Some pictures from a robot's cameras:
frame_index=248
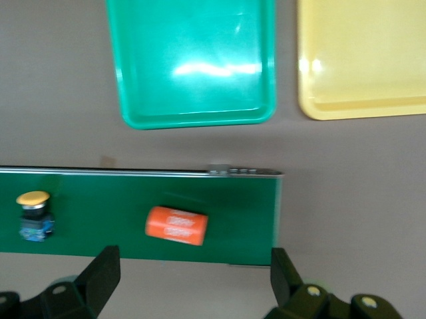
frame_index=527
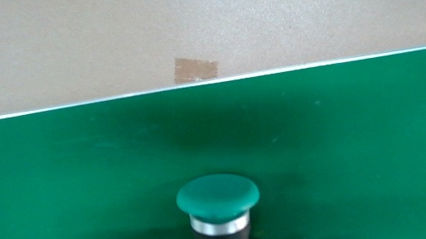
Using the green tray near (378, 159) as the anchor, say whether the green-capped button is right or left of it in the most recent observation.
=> left
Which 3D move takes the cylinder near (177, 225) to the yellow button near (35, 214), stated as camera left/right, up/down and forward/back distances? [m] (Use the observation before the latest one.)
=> left 0.231m / up 0.012m / forward 0.018m
